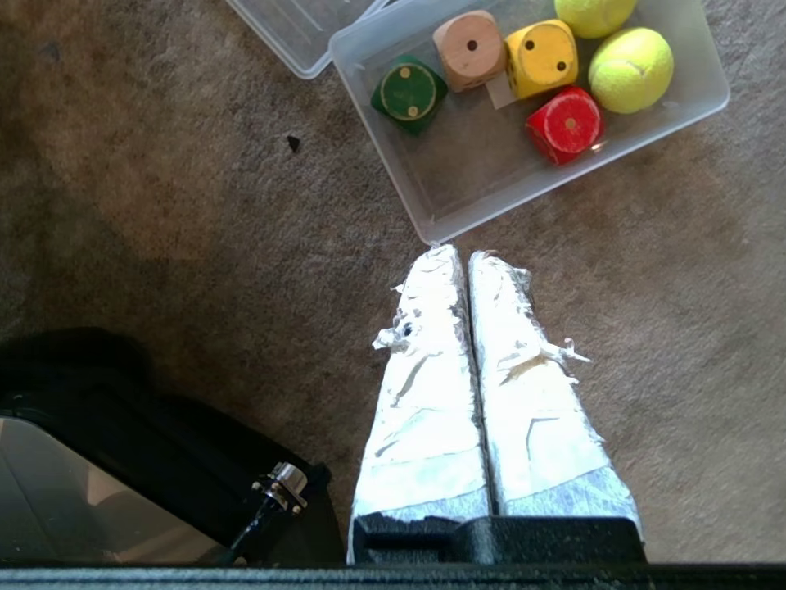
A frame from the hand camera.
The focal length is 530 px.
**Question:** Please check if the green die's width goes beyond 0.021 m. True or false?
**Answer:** true

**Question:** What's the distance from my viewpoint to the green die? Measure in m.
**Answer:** The green die has a depth from the camera of 0.427 m.

